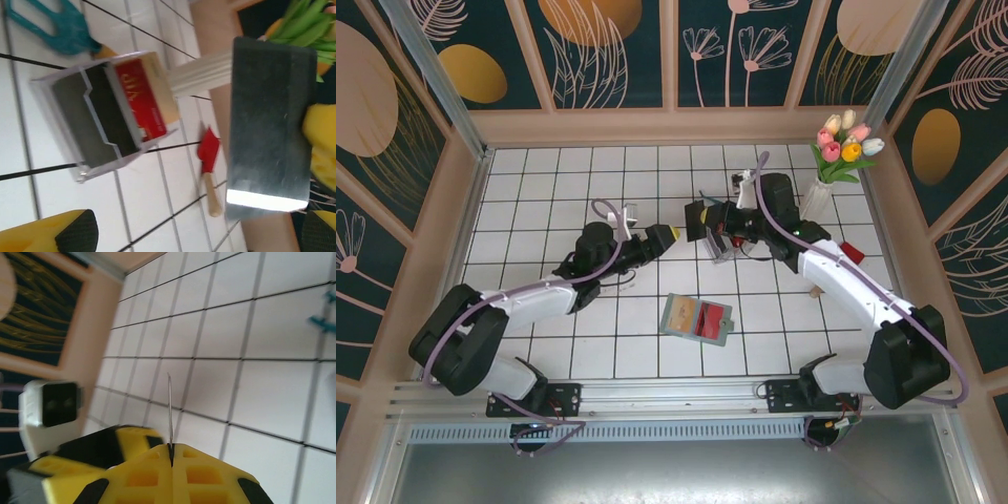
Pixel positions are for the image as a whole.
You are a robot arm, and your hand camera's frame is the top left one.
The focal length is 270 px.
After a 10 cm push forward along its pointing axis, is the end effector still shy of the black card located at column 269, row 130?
no
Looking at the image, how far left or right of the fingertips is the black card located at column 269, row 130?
right 3.4 cm
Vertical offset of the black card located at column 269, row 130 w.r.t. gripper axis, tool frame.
up 1.0 cm
